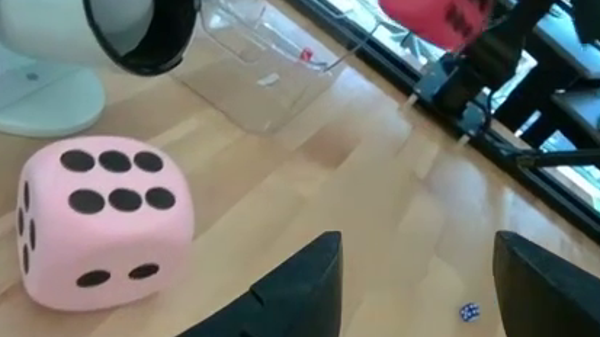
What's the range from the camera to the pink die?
27.1 cm
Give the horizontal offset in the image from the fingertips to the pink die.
left 16.9 cm
